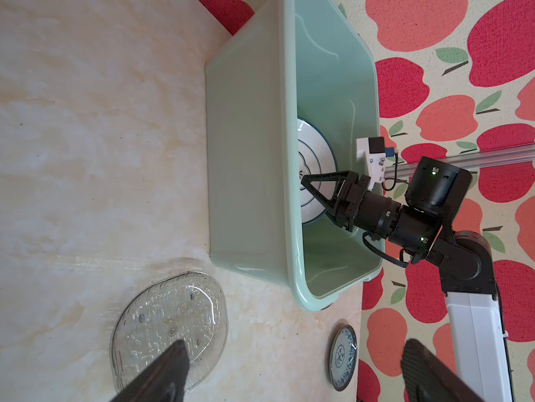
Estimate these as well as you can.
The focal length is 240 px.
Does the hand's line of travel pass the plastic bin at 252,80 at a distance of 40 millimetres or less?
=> Nope.
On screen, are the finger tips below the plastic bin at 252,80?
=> Yep.
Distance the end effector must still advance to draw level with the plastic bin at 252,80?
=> 263 millimetres.
